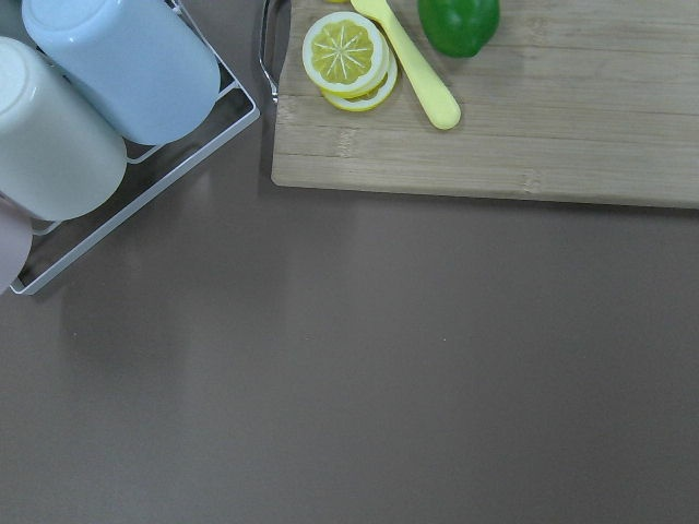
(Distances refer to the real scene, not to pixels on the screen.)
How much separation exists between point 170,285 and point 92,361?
83mm

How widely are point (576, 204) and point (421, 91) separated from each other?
14.0cm

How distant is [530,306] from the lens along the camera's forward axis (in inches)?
14.43

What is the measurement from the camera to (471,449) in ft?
1.182

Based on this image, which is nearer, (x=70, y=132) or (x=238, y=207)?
(x=70, y=132)

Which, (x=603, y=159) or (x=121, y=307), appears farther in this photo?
(x=121, y=307)

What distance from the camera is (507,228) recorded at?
1.221ft

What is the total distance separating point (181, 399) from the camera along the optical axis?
14.81 inches

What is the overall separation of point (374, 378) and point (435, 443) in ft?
0.206

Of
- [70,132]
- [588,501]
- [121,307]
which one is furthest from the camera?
[121,307]

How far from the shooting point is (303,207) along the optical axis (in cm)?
38.3

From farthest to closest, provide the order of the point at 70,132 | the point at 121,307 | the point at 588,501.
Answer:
the point at 121,307 → the point at 588,501 → the point at 70,132

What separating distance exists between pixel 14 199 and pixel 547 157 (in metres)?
0.340

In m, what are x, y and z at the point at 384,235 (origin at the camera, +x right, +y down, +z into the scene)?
(0.026, -0.022, 0.378)

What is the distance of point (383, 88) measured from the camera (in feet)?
1.206

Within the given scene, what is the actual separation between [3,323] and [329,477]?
275 millimetres

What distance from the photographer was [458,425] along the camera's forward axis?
0.362m

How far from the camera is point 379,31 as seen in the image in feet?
1.198

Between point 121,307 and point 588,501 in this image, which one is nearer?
point 588,501

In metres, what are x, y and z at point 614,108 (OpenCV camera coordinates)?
(0.190, -0.113, 0.365)

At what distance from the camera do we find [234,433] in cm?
37.1

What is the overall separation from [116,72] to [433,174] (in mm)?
213

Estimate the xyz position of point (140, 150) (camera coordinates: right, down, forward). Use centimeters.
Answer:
(-16.0, -8.8, 38.9)
